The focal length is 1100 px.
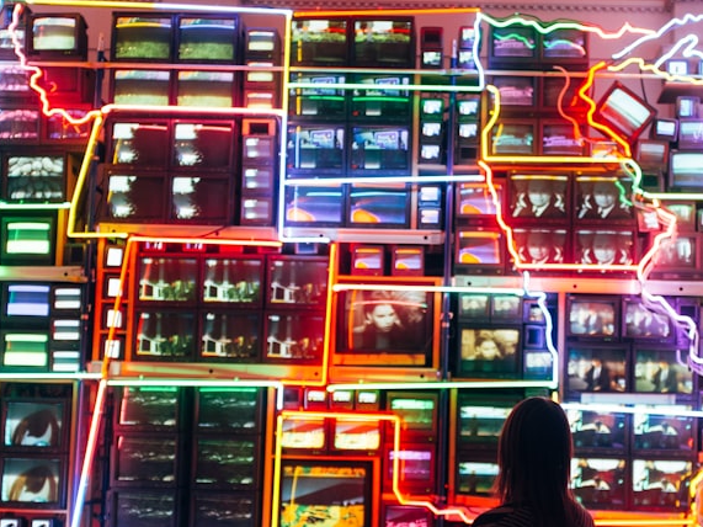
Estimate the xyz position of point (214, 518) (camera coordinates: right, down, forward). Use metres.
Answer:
(-0.68, 1.28, 5.52)

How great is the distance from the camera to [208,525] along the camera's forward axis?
217 inches

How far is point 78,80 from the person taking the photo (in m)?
5.93

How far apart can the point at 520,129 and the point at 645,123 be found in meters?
0.66

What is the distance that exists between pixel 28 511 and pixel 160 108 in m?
2.14

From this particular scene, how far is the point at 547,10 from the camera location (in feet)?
23.0

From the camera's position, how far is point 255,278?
559cm

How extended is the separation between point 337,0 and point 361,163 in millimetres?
1810

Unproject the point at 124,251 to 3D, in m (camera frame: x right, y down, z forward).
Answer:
(-1.14, -0.06, 5.69)

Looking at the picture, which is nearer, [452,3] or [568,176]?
[568,176]

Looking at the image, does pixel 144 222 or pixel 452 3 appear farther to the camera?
pixel 452 3

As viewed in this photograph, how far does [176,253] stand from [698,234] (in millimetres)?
2662

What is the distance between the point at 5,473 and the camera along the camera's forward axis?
567cm

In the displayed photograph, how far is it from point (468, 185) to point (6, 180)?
2392 mm

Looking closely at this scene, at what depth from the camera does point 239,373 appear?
5.51 m

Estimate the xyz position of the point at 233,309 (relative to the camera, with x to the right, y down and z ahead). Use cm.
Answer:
(-59, 23, 556)

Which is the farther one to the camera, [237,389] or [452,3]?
[452,3]

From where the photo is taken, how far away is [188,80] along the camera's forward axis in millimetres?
5899

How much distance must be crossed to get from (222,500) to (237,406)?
0.47 metres

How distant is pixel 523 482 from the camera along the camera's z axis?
8.11ft

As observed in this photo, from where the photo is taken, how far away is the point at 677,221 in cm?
560
